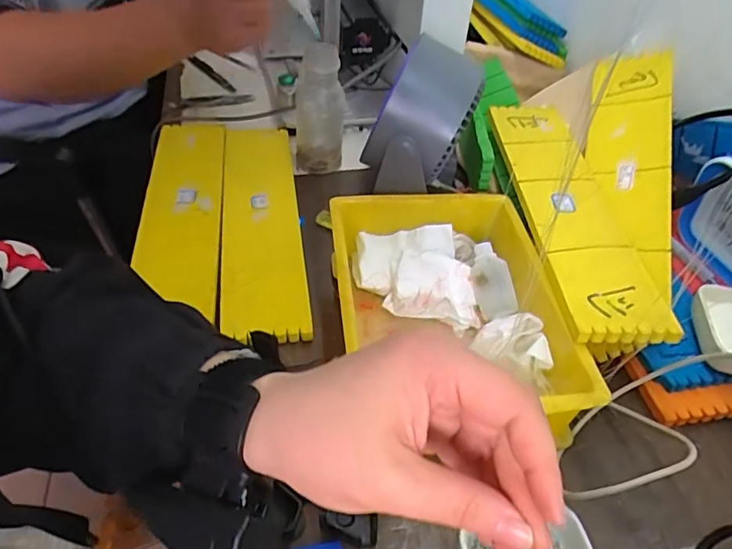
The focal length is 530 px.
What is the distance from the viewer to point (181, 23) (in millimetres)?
619

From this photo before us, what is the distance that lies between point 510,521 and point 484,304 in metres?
0.311

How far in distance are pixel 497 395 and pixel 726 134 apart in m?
0.502

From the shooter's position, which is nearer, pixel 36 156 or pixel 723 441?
pixel 723 441

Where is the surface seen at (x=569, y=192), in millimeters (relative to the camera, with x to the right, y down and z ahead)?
(205, -82, 537)

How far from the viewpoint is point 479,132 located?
2.002 ft

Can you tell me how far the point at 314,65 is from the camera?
628mm

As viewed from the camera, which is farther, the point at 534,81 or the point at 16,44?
the point at 534,81

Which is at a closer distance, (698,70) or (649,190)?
(649,190)

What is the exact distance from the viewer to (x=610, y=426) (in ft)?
1.400

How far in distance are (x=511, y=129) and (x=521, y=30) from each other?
0.976 ft

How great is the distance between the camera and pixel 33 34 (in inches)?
23.40

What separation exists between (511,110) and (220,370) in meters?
0.531

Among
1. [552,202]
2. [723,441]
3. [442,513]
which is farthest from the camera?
[552,202]

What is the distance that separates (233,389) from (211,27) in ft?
1.611

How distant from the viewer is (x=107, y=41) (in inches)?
24.75

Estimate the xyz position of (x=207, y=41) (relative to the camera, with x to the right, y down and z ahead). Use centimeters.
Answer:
(-17.9, -26.3, 60.4)

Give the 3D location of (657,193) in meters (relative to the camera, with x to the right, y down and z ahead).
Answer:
(0.284, -0.079, 0.521)

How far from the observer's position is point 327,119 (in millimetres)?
633

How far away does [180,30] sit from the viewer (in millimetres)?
620

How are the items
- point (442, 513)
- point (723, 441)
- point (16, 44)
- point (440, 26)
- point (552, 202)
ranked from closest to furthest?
1. point (442, 513)
2. point (723, 441)
3. point (552, 202)
4. point (16, 44)
5. point (440, 26)

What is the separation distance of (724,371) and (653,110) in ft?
0.930

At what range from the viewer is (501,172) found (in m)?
0.624
